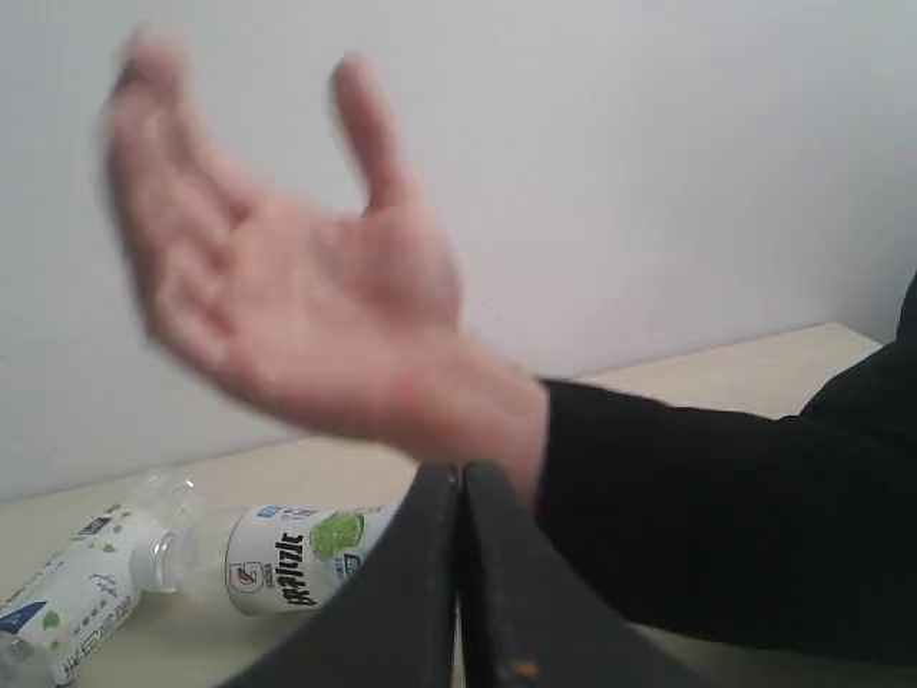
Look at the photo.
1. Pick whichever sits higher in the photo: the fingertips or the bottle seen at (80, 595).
the fingertips
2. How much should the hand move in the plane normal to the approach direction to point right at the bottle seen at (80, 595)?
left: 210 mm, then down: 214 mm
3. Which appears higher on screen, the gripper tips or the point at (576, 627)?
the gripper tips
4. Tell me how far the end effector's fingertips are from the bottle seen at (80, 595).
374 mm
